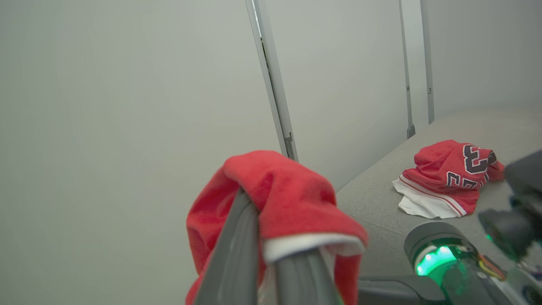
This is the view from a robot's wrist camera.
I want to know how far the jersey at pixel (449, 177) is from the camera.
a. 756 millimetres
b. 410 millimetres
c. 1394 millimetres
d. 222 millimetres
b
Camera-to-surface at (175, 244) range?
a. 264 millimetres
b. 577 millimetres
b
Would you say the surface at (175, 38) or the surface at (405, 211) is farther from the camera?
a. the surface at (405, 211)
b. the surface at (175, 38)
b
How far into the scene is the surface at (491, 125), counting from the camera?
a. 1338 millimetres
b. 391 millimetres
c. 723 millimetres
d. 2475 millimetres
c
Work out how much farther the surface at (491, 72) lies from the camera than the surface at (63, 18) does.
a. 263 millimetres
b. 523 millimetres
b
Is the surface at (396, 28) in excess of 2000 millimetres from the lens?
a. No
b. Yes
a
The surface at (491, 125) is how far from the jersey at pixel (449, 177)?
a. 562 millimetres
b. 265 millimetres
a
